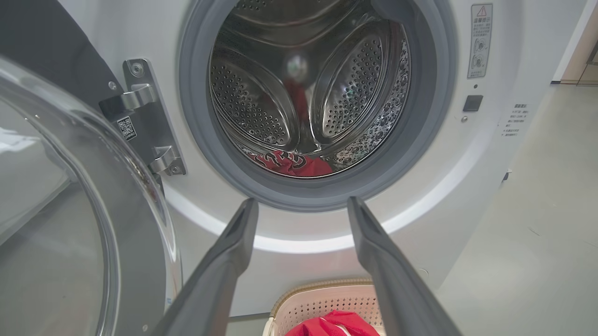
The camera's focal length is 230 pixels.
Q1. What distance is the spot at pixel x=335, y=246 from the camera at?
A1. Around 362 millimetres

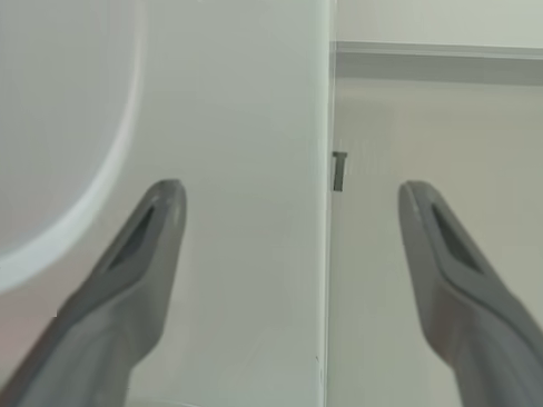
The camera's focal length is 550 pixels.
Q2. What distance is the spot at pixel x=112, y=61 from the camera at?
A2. Around 198 millimetres

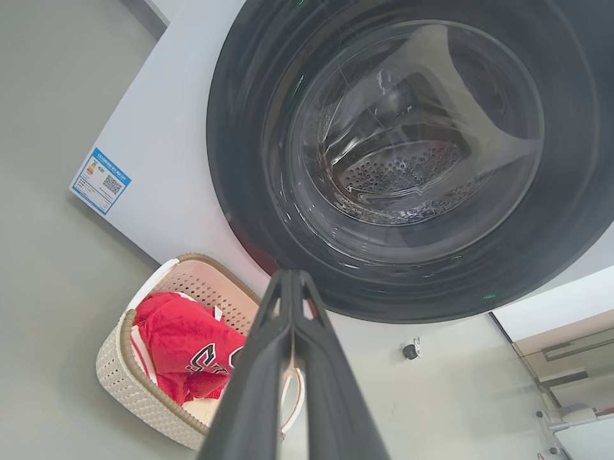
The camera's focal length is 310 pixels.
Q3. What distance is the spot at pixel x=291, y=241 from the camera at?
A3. Around 411 millimetres

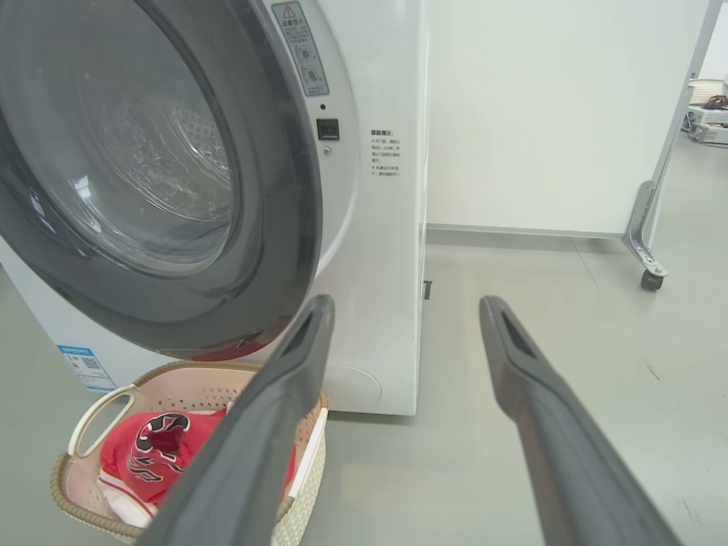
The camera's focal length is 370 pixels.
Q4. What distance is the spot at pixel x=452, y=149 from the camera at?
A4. Around 891 millimetres

